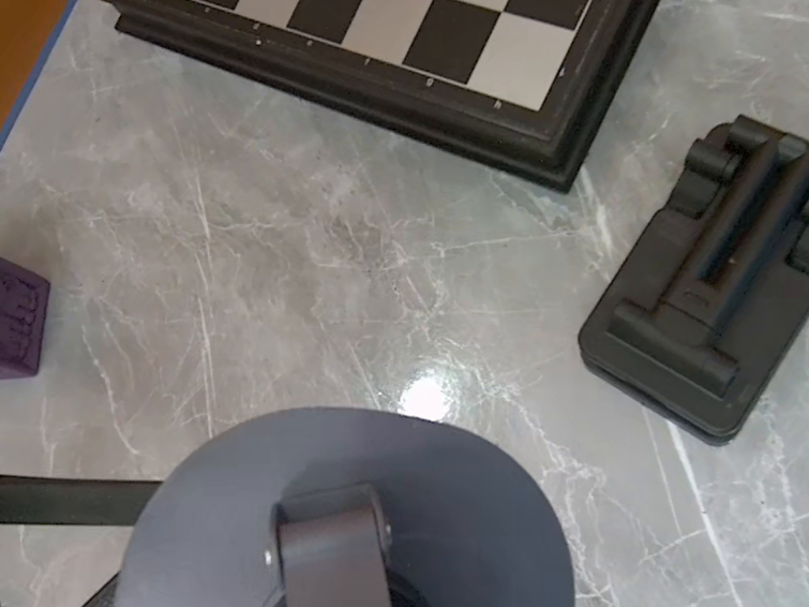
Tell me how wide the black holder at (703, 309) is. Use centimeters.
6.8
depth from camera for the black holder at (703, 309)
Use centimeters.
26.8
